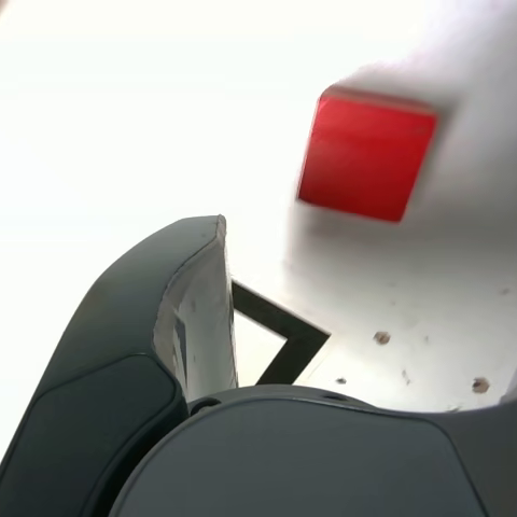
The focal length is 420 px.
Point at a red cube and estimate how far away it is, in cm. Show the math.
Position in the image: (367, 154)
Opposite edges: (308, 139), (421, 165)
Size in pixels = sqrt((421 - 308)^2 + (165 - 139)^2) = 116 px
Real size ≈ 4.1 cm
Distance = focal length * real size / size in pixels = 420 * 4.1 / 116 = 14.8 cm
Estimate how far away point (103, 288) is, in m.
0.091
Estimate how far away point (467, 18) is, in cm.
15.6
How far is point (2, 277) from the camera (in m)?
0.294
